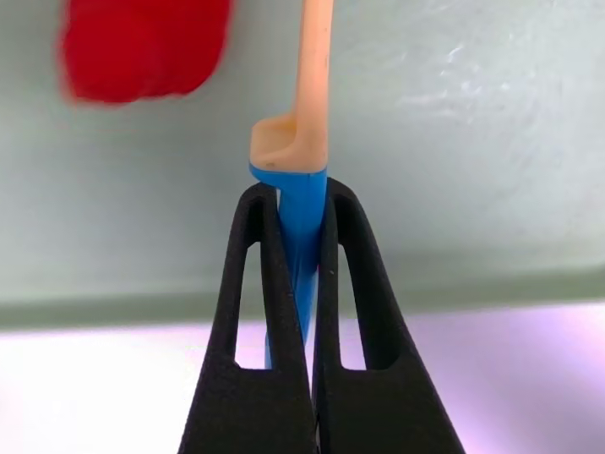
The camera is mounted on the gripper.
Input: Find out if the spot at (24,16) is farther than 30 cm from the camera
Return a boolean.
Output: False
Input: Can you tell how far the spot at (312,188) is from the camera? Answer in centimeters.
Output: Approximately 11.6 cm.
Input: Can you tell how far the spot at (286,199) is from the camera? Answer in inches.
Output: Approximately 4.6 in.
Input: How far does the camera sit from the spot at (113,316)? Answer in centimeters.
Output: Approximately 21.2 cm.
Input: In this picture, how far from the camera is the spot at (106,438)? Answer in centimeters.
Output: Approximately 25.6 cm.
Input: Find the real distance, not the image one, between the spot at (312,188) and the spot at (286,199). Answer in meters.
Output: Approximately 0.006 m.
